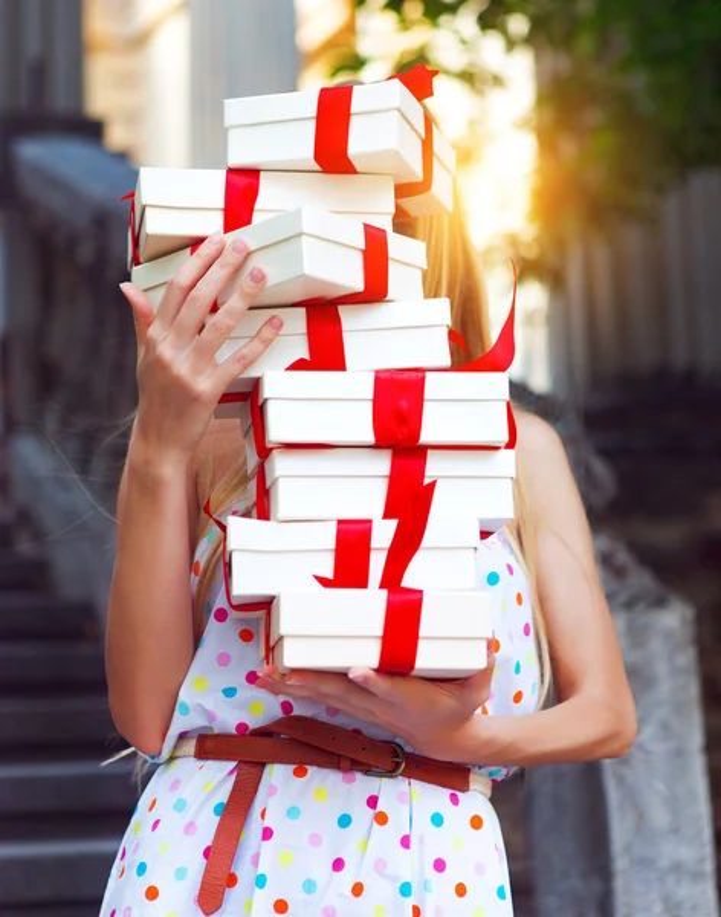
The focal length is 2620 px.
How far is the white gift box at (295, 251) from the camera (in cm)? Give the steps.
Opposite edges: (132, 269), (425, 256)
Actual size ≈ 22.9 cm
Apparent size = √((425 − 132)² + (269 − 256)²) = 293 px
Depth = focal length × actual size / apparent size = 2620 × 22.9 / 293 = 204.8 cm
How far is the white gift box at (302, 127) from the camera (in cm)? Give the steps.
Opposite edges: (225, 128), (424, 128)
Actual size ≈ 15.9 cm
Apparent size = 424 − 225 = 199 px
Depth = focal length × actual size / apparent size = 2620 × 15.9 / 199 = 209.3 cm
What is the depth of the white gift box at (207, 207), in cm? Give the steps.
Opposite edges: (134, 215), (393, 215)
Actual size ≈ 20.7 cm
Apparent size = 393 − 134 = 259 px
Depth = focal length × actual size / apparent size = 2620 × 20.7 / 259 = 209.4 cm
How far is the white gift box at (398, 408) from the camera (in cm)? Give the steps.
Opposite edges: (262, 408), (506, 408)
Actual size ≈ 19.0 cm
Apparent size = 506 − 262 = 244 px
Depth = focal length × actual size / apparent size = 2620 × 19.0 / 244 = 204.0 cm
